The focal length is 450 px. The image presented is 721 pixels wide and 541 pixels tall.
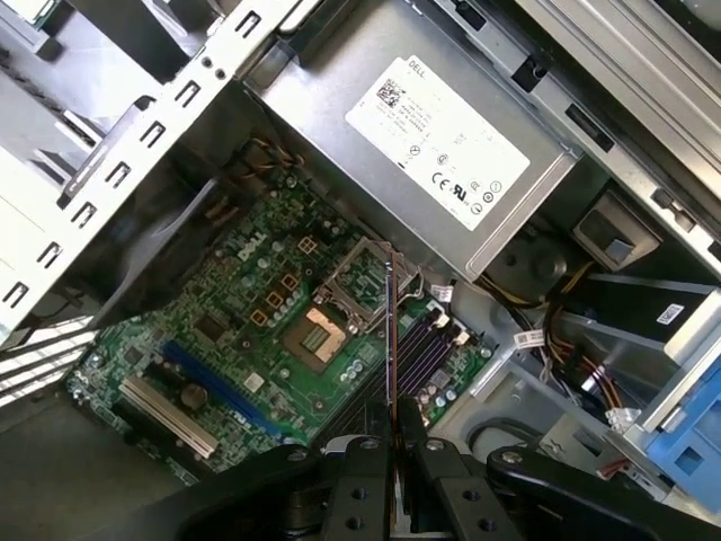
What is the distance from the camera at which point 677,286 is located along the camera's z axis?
0.772 feet

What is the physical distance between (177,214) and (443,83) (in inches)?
5.33

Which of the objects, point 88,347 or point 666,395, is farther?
point 88,347

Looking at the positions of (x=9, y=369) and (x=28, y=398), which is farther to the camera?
(x=28, y=398)

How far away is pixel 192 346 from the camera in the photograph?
0.35 metres

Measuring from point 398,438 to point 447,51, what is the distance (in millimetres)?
167

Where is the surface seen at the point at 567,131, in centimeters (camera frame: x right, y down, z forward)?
(9.2, -6.4, 19.8)

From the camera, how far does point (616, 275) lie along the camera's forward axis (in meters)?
0.29

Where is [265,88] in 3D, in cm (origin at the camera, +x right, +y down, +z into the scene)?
(-4.3, -8.4, 19.9)

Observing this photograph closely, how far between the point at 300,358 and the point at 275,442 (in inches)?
2.82

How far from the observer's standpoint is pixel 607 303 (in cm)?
27.9

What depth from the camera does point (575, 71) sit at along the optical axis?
0.622ft

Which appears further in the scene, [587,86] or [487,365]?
[487,365]

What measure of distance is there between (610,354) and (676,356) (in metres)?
0.08

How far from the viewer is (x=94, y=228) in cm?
18.4

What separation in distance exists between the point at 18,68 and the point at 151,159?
25.4cm

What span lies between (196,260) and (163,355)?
10.8 centimetres

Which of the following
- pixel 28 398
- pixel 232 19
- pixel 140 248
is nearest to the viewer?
pixel 232 19

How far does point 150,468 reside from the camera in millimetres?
347

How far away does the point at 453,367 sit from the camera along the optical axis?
35.7 centimetres

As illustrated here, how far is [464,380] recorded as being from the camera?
1.176 ft

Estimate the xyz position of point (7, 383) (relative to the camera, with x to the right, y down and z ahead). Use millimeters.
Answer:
(-212, 65, 263)

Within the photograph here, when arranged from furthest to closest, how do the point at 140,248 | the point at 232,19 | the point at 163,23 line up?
the point at 163,23 > the point at 140,248 > the point at 232,19
